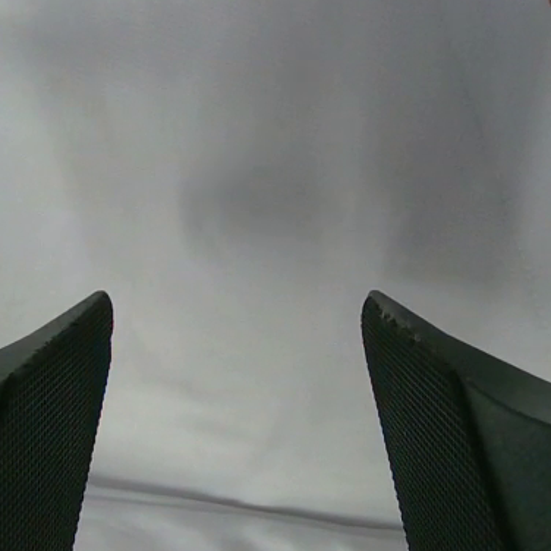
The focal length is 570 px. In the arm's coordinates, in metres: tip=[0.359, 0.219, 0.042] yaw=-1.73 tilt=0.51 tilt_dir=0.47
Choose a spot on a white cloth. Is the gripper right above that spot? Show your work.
White cloth: pixel (238, 107)
Going straight down, the gripper lands at: (266, 265)
Gap right in the image ~ -0.008 m
Gap up in the image ~ 0.047 m
Image right, in the arm's axes = (cos(yaw), sin(yaw)) = (cos(-1.73), sin(-1.73)) = (-0.159, -0.987)
Image up, in the arm's axes = (-sin(yaw), cos(yaw)) = (0.987, -0.159)
Move = gap right * image right + gap up * image up = -0.008 * (-0.159, -0.987) + 0.047 * (0.987, -0.159) = (0.048, 0.000) m
Target = tip + move = (0.359, 0.219) + (0.048, 0.000) = (0.407, 0.219) m
Distance to move = sqrt(0.048**2 + 0.000**2) = 0.048 m
Lined up (within 0.02 m)? 0.048 >= 0.02, so no
